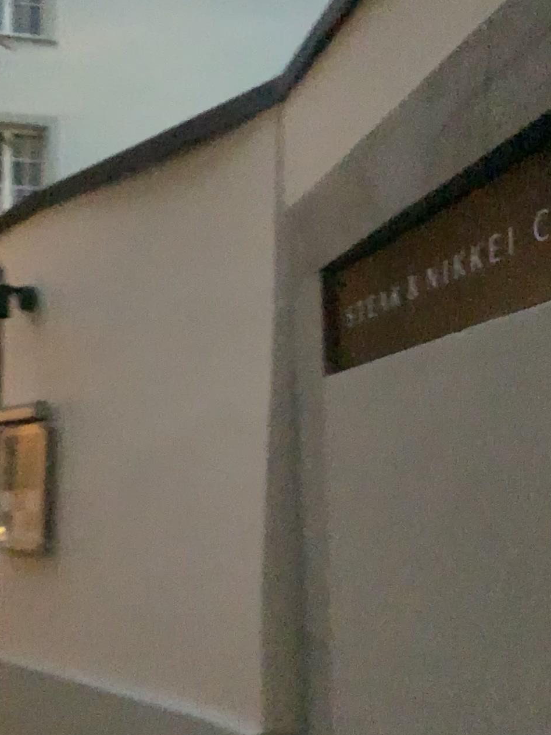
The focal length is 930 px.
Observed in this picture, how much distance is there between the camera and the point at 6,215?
4.03 m

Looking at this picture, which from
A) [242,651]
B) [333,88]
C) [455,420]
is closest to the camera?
[455,420]

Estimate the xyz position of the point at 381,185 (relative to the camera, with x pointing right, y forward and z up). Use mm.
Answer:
(236, 2119, 409)

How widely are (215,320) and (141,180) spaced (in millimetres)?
709

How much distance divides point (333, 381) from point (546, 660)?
1.04 metres

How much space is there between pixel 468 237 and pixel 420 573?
66 cm

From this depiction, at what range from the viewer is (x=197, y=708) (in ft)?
9.05

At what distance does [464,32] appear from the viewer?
1.74 metres

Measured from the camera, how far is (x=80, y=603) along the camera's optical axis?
3.32 meters

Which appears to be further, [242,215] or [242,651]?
[242,215]

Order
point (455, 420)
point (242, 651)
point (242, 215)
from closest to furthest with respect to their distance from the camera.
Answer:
1. point (455, 420)
2. point (242, 651)
3. point (242, 215)

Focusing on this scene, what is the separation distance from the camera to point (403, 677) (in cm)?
194

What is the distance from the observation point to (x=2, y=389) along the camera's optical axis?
3.86m

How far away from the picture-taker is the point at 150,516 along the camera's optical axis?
3073 millimetres

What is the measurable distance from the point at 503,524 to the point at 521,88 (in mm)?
717

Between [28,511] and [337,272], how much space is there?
1.82 meters

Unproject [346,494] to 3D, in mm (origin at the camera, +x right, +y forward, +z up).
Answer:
(170, 2264, -306)

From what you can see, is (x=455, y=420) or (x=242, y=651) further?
(x=242, y=651)

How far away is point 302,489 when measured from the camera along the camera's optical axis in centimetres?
260

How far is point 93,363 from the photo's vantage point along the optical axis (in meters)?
3.44

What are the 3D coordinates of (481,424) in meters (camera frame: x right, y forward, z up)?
(0.36, 1.65, -0.10)

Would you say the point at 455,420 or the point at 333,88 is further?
the point at 333,88

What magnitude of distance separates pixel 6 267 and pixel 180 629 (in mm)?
1951
